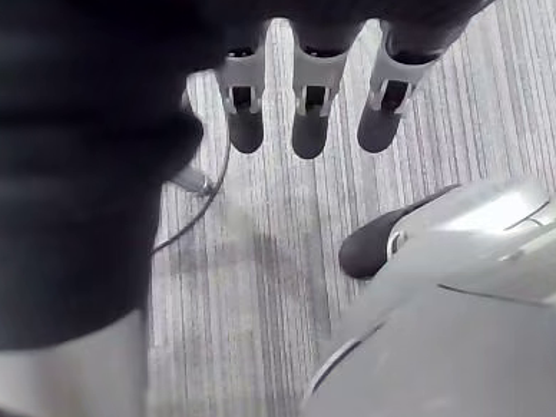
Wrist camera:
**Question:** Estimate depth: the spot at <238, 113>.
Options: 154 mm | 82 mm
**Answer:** 154 mm

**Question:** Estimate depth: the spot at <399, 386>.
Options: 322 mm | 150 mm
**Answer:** 150 mm

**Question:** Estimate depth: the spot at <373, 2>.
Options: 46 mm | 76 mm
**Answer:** 76 mm

